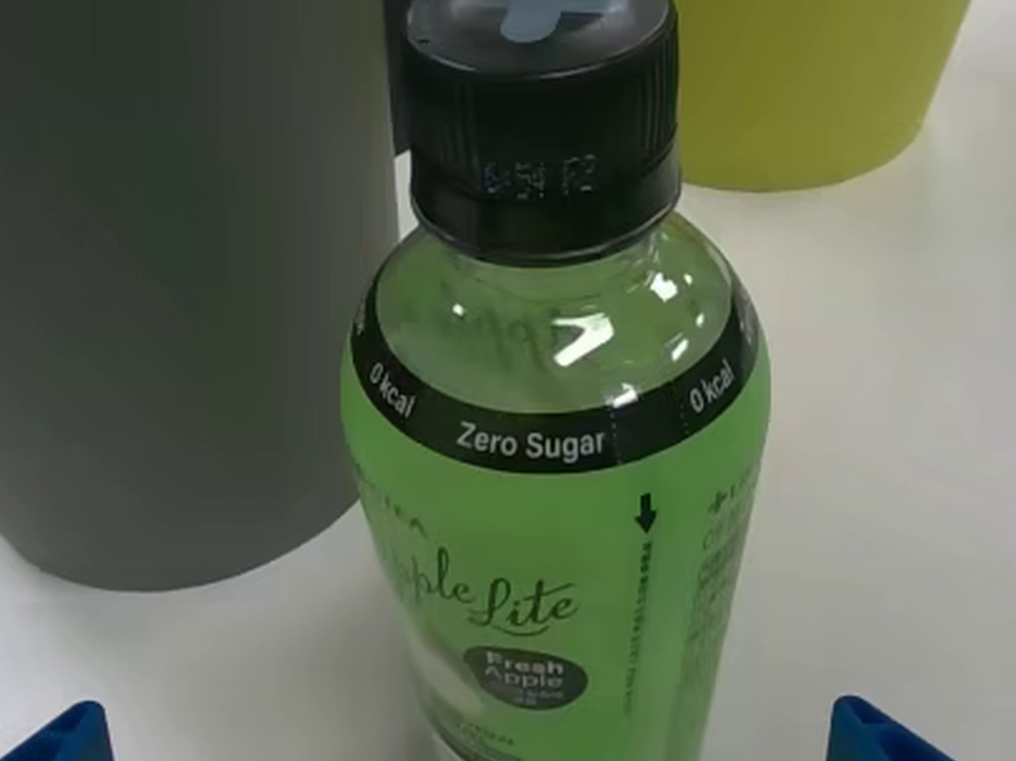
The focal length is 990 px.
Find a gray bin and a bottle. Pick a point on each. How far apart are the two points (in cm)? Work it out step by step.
Gray bin: pixel (136, 178), depth ≈ 20.1 cm
Bottle: pixel (556, 429), depth ≈ 11.8 cm
Offset across the image ≈ 9.5 cm
Depth offset = 20.1 − 11.8 = 8.3 cm
Distance = √(offset across the image² + depth offset²) = √(9.5² + 8.3²) = 12.6 cm
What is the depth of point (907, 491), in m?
0.311
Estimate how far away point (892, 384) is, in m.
0.341
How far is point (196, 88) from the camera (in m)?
0.195
